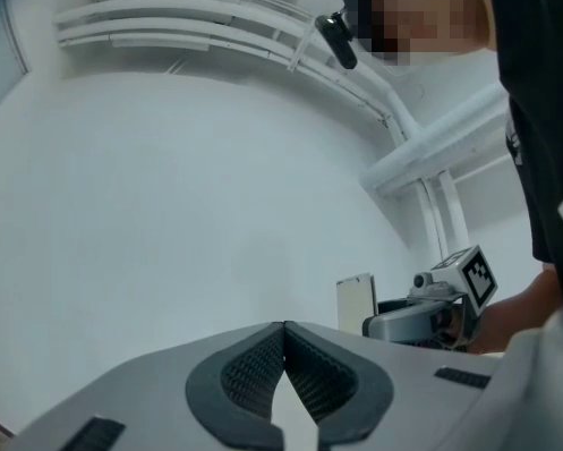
please estimate depth for the spot at pixel (393, 229)
In cm, please. Round it.
Answer: 129 cm
Camera distance of the roll at pixel (357, 301) in cm? Round it.
Answer: 18 cm
What's the range from the camera to the spot at pixel (265, 221) in cm? Round it.
Answer: 85 cm
Which of the spot at pixel (293, 192) or the spot at pixel (341, 192) is the shorter distance from the camera?
Answer: the spot at pixel (293, 192)
Which of these is closer to the viewer: the spot at pixel (351, 173) or the spot at pixel (213, 133)?
Answer: the spot at pixel (213, 133)
Could you check if the spot at pixel (244, 125) is closer to the camera than 70 cm? (Y/N)
Answer: N
Estimate the real-world distance between the spot at pixel (213, 133) and the spot at pixel (393, 229). In cm, please. Round it.
Answer: 150 cm
